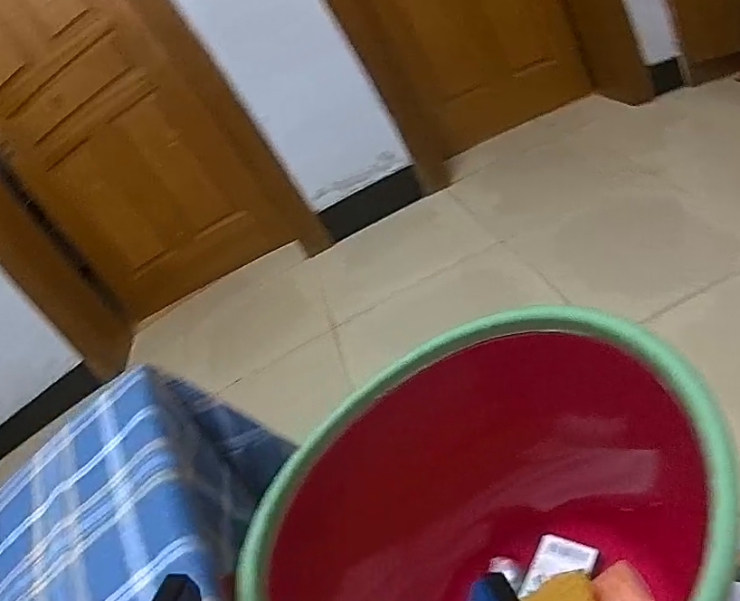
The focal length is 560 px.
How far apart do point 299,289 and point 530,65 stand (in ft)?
4.100

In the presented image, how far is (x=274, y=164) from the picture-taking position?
1715 mm

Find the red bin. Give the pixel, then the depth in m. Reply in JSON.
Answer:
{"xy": [602, 447], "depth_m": 0.325}

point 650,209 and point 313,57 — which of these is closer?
point 650,209

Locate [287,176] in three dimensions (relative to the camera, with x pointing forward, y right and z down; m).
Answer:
(1.743, -0.255, -0.402)

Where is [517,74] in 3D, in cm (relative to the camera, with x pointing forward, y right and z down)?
(197.5, 55.9, -89.4)

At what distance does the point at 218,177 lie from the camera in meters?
1.916

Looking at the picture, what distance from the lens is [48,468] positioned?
1.310 ft

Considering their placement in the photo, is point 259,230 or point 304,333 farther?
point 259,230

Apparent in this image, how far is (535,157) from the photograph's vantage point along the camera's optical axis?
178.4cm

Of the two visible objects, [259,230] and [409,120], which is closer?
[409,120]

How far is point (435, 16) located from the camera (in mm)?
1807

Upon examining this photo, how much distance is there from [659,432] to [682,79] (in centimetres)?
214.3

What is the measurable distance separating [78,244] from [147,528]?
2029mm

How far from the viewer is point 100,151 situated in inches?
71.58

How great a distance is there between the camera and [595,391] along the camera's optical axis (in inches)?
11.51

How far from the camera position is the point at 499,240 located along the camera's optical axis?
1457mm

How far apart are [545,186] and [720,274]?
674 mm
